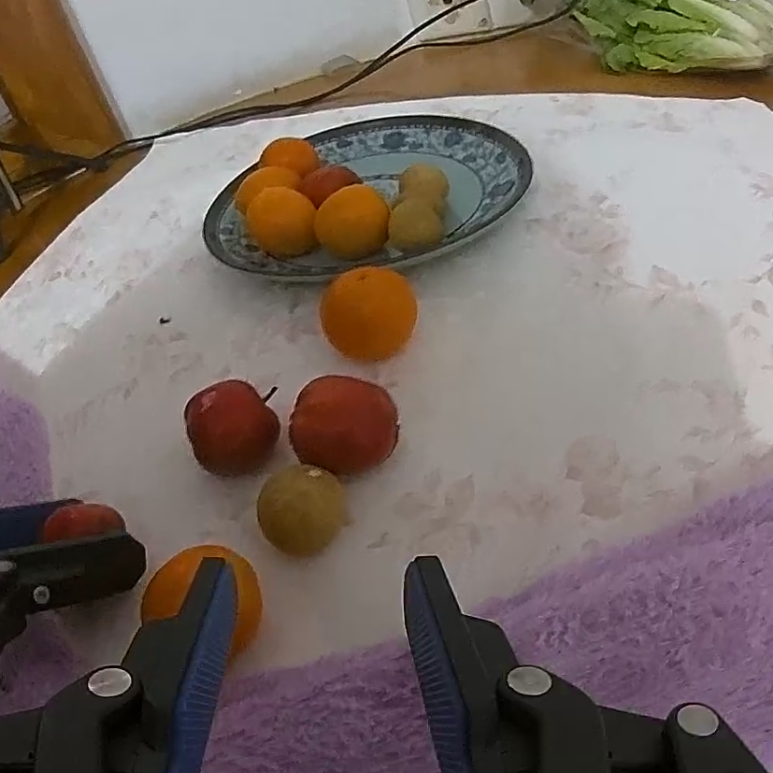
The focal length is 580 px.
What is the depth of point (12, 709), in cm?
14.1
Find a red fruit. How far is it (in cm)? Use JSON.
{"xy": [346, 423], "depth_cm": 16.9}
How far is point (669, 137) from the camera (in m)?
0.28
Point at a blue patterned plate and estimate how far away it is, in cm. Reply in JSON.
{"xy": [486, 165], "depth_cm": 28.3}
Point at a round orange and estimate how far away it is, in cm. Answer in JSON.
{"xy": [366, 313], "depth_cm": 19.9}
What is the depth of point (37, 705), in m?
0.14
